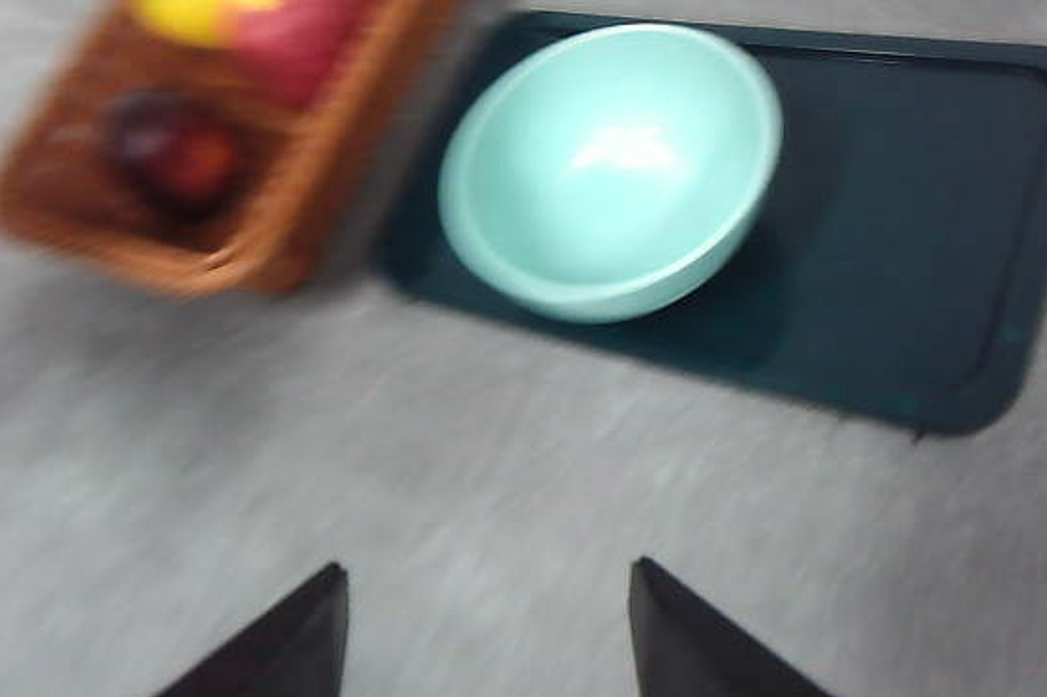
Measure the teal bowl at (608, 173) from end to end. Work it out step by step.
True size ~ 12.6 cm
Edge pixels: (536, 311), (678, 28)
Apparent size = sqrt((678 - 536)**2 + (311 - 28)**2) = 317 px
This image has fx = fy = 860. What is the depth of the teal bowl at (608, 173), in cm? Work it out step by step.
Distance from the camera = focal length * true size / apparent size = 860 * 12.6 / 317 = 34.2 cm
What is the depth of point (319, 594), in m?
0.111
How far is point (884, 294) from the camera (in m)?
0.319
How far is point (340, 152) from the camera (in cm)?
40.4
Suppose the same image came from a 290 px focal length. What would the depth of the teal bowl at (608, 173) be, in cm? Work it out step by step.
Distance from the camera = focal length * true size / apparent size = 290 * 12.6 / 317 = 11.5 cm
